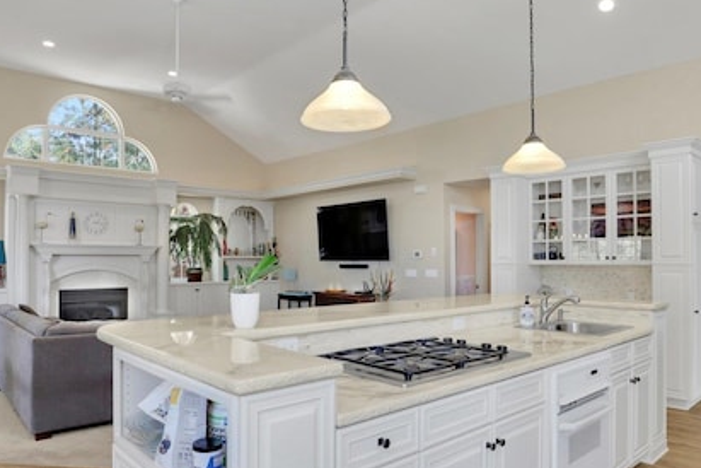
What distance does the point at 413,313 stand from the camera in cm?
279

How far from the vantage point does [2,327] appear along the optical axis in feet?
15.4

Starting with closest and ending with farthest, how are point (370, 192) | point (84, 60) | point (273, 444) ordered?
point (273, 444)
point (84, 60)
point (370, 192)

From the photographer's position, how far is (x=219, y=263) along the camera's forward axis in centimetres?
939

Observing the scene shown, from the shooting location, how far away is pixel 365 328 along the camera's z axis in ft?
8.41

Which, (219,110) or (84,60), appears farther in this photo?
(219,110)

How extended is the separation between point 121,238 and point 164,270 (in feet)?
2.64

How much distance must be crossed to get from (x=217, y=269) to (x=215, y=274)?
97 millimetres

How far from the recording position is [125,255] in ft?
25.7

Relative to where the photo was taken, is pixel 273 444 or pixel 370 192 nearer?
pixel 273 444

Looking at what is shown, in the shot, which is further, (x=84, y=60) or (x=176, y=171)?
(x=176, y=171)

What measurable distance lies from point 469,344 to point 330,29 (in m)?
4.41

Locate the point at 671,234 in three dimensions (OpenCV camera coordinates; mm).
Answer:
(2909, 12, 4874)

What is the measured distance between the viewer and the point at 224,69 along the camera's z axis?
7217 millimetres

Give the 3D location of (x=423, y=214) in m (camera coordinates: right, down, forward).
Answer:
(1.03, -0.27, 7.46)

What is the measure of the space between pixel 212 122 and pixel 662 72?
691 centimetres

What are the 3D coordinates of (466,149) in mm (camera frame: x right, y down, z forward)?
(1505, -1097, 6937)

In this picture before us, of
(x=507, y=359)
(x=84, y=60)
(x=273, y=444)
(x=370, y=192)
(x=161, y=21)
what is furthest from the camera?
(x=370, y=192)

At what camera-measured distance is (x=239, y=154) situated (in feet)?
32.3

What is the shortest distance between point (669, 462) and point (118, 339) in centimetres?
351

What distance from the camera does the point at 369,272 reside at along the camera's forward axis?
8.26 metres

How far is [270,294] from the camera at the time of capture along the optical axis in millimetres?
9664

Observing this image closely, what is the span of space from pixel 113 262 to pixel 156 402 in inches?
262
